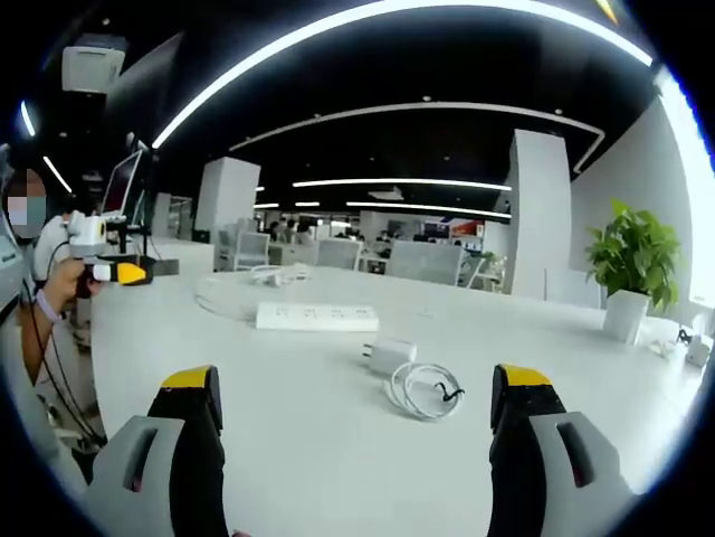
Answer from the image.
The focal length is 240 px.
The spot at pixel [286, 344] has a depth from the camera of 0.31 m.
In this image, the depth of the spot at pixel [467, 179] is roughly 3.79 m.
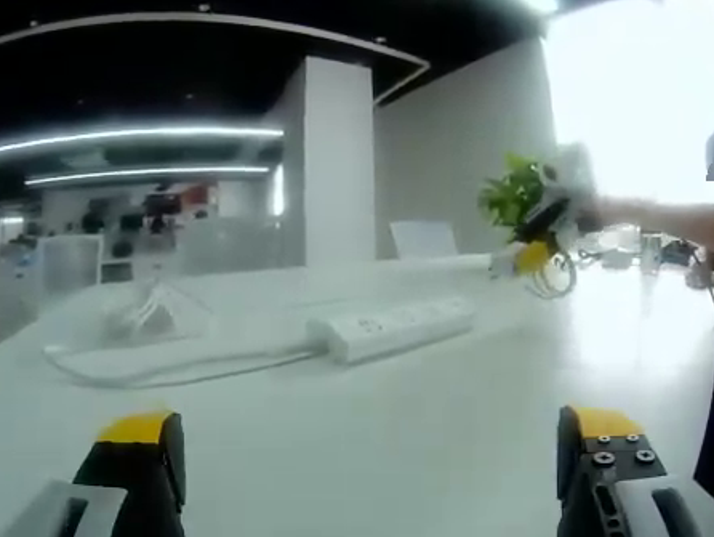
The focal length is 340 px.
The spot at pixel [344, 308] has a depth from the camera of 0.54 m.
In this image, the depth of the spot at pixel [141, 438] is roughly 0.08 m.
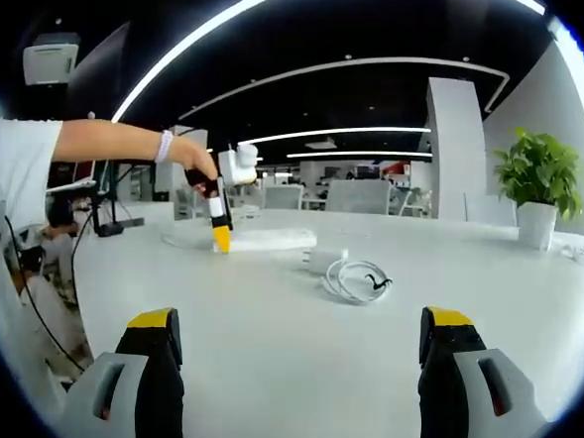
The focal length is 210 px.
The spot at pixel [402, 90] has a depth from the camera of 2.44 m.
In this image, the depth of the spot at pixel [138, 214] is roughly 1.71 m.
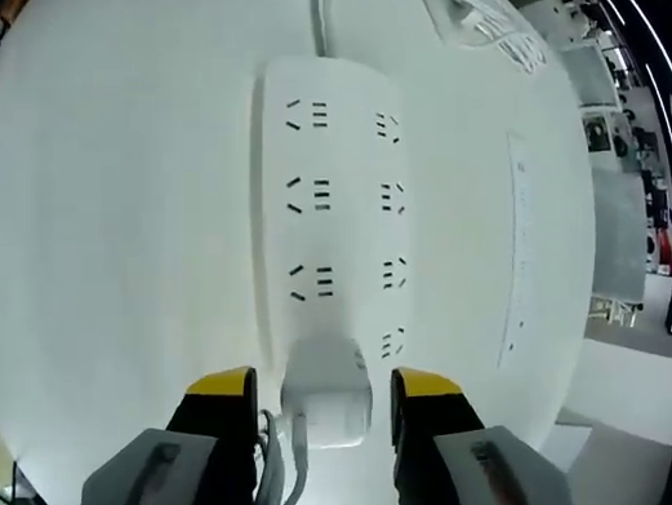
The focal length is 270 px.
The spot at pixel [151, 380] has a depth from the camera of 0.13 m.
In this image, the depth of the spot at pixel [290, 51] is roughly 0.15 m.
